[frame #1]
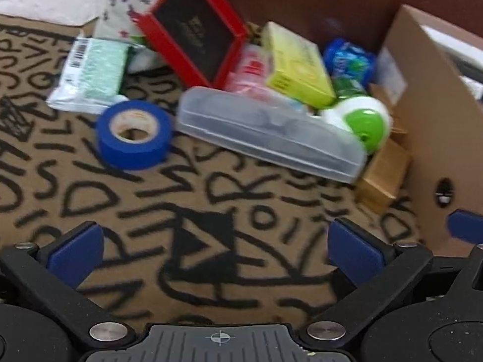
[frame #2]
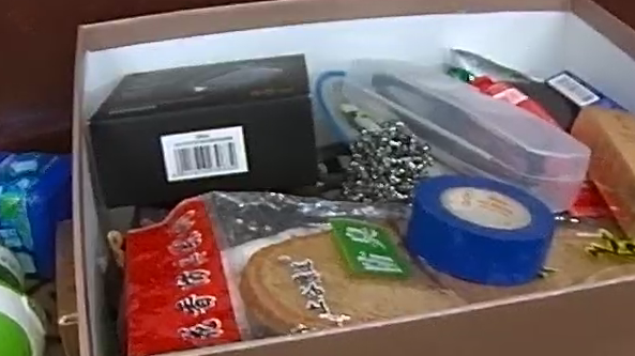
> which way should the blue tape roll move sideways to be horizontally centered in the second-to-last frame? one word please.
right
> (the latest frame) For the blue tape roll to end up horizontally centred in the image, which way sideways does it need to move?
left
